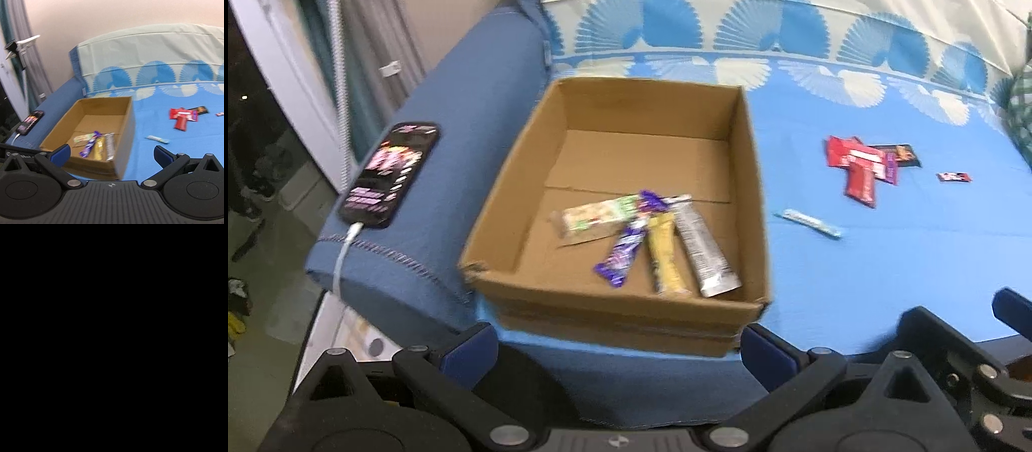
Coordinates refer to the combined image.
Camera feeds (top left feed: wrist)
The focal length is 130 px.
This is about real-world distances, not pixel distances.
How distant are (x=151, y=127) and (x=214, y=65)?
26.28 inches

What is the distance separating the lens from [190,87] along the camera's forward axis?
2.401 feet

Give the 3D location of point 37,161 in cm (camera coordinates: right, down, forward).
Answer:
(-5.2, 3.4, 7.4)

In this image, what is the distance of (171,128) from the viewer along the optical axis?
1.689 feet

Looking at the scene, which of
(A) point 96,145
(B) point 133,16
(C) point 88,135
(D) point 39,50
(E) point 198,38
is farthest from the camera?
(D) point 39,50

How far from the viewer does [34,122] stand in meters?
0.489

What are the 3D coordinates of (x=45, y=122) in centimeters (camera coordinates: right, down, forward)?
(-29.7, 4.5, 52.1)

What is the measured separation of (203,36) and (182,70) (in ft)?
1.043

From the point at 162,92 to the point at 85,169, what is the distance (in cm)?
63.9

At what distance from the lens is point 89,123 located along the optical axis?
0.636 metres

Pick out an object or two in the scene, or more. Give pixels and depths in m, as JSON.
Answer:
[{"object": "blue bed sheet", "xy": [199, 146], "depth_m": 0.394}, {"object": "phone", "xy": [30, 121], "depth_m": 0.489}, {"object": "open cardboard box", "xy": [125, 138], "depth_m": 0.416}, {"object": "thin pale-blue bar", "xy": [158, 139], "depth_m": 0.478}, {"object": "small dark candy", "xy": [223, 113], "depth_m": 0.473}]

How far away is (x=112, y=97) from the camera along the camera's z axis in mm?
601

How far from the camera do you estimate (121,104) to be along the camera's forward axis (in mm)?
605

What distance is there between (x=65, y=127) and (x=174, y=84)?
28.49 inches

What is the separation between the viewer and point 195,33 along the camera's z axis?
1.995 feet

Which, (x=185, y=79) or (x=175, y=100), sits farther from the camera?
(x=185, y=79)

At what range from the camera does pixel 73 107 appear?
0.612m

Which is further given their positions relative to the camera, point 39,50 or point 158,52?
point 39,50
